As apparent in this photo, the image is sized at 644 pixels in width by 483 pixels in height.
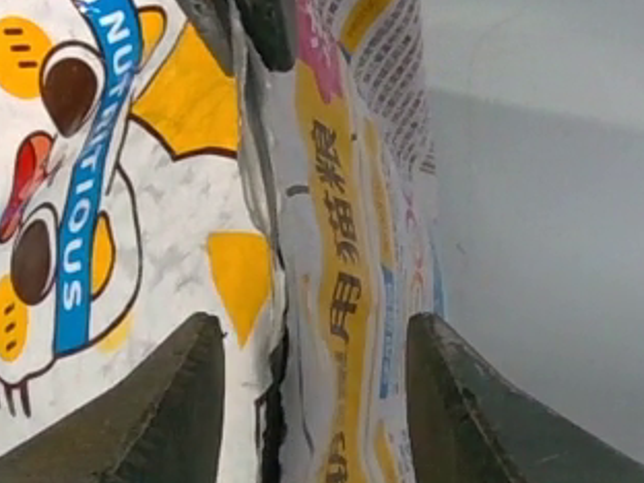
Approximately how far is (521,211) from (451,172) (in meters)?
0.042

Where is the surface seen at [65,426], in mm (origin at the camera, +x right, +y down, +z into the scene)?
(-28, 20, 98)

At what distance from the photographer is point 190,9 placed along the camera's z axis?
147 millimetres

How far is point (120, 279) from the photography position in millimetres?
202

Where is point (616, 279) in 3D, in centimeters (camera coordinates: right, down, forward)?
(15.1, 1.9, 45.8)

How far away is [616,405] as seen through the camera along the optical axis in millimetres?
442

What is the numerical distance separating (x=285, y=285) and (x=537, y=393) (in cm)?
30.5

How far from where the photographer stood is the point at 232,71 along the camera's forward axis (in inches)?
6.25

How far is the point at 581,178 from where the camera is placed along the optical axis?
1.532ft

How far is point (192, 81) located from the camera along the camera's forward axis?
19.6 cm

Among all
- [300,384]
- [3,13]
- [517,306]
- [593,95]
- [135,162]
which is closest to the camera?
[300,384]

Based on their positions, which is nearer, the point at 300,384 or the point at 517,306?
the point at 300,384

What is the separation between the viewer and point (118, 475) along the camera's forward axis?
8.3 centimetres

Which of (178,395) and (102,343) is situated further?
(102,343)

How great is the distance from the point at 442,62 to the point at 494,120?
0.041 metres

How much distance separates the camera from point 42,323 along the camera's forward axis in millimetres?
225

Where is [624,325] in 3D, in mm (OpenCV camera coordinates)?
(153, 42, 453)

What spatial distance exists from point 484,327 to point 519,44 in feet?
0.512

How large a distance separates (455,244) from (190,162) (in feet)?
0.899

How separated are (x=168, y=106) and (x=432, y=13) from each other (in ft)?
0.998

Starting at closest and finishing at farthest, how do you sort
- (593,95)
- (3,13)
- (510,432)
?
1. (510,432)
2. (3,13)
3. (593,95)

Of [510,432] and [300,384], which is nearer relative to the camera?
[510,432]

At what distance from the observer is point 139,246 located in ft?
0.650
